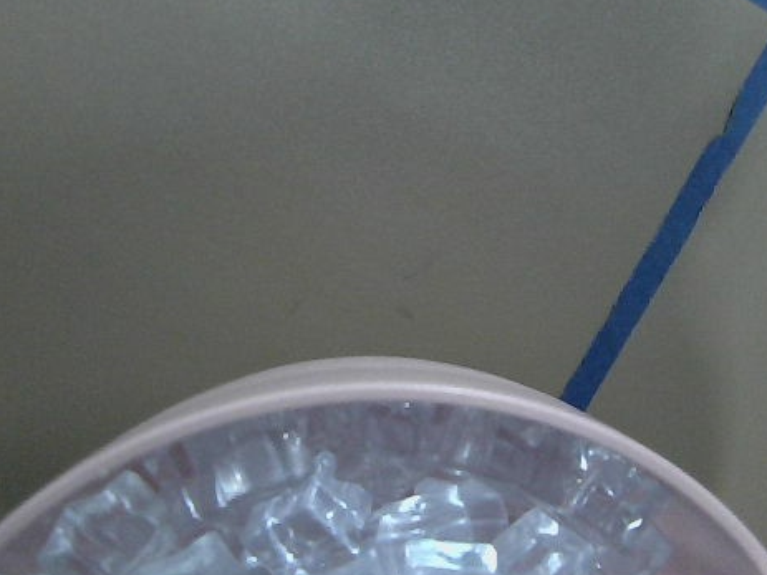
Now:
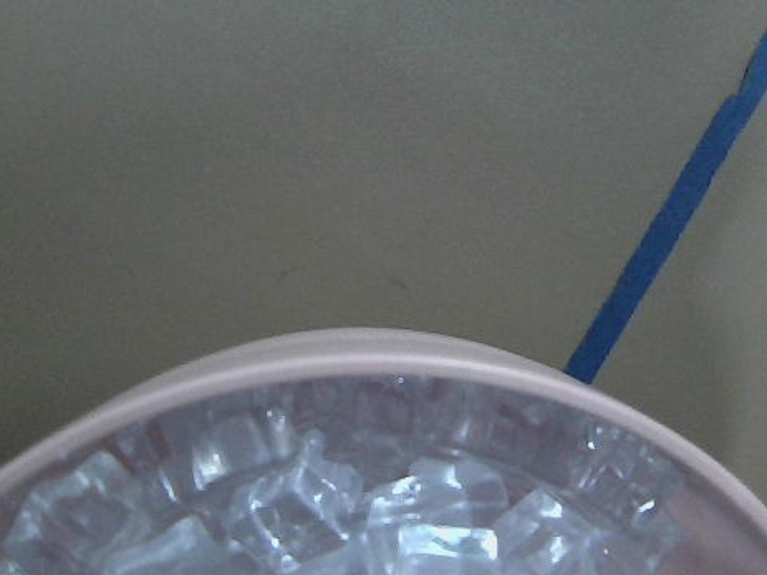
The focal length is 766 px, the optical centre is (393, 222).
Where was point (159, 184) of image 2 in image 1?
[179, 221]
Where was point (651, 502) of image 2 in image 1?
[640, 521]
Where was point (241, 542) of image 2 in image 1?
[257, 557]
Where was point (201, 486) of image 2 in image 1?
[223, 503]
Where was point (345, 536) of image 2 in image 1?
[355, 550]
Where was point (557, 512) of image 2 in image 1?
[553, 530]
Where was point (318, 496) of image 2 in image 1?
[330, 513]
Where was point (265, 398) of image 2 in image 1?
[282, 422]
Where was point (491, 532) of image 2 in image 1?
[491, 547]
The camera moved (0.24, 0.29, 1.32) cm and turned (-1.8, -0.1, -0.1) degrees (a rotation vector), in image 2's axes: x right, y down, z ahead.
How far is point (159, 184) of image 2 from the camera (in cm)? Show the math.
Match in image 1: (179, 221)
Lens distortion: small
With the camera's turn undone = (179, 221) rotated by (1.8, 0.1, 0.1) degrees = (180, 197)
Shift in x = 180 - 159 = 21 px
Pixels from centre = 180 - 393 = -213 px
Depth = (focal length × move right - pixels from centre × move ahead) / shift = (766 × 0.24 - (-213) × 1.32) / 21 = (183.84 - (-281.16)) / 21 = 465 / 21 = 22.1 cm
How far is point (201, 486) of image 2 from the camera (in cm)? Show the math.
Match in image 1: (223, 503)
Lens distortion: small
With the camera's turn undone = (223, 503) rotated by (1.8, 0.1, 0.1) degrees = (226, 476)
Shift in x = 226 - 201 = 25 px
Pixels from centre = 226 - 393 = -167 px
Depth = (focal length × move right - pixels from centre × move ahead) / shift = (766 × 0.24 - (-167) × 1.32) / 25 = (183.84 - (-220.44)) / 25 = 404.28 / 25 = 16.2 cm
